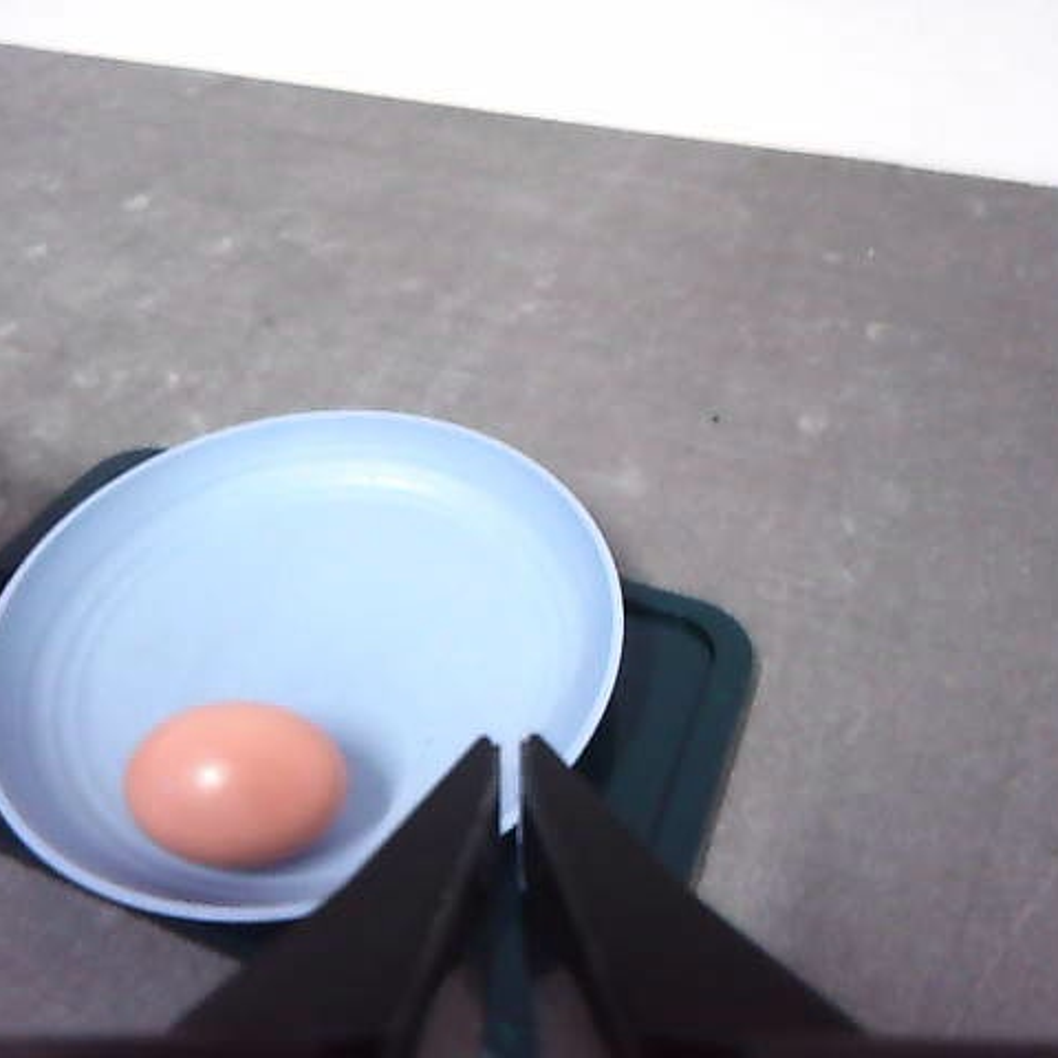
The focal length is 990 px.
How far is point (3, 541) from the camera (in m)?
0.385
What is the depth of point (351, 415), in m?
0.380
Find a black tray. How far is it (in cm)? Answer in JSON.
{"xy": [660, 750], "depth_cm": 30.7}
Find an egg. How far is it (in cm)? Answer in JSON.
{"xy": [234, 783], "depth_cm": 25.5}
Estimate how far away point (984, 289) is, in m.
0.508
